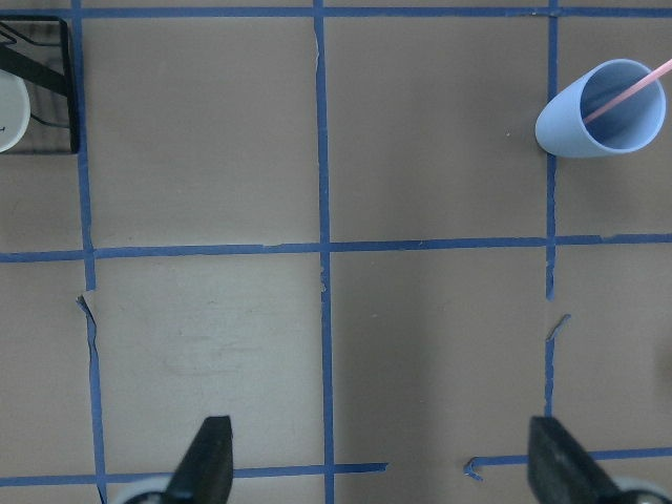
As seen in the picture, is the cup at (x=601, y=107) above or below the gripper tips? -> above
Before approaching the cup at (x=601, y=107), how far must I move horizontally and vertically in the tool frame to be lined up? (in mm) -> right 241; up 165
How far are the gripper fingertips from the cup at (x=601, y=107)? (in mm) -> 438
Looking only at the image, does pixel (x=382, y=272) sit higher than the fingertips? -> yes
